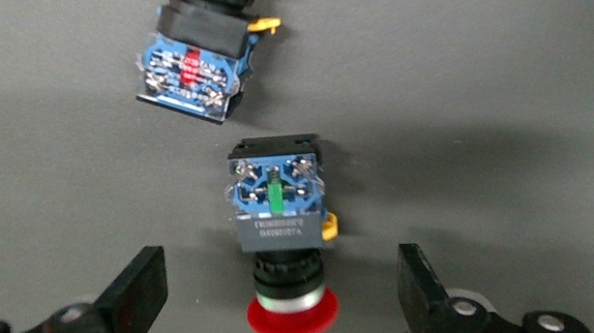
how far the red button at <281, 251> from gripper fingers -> Looks like 1.4cm.
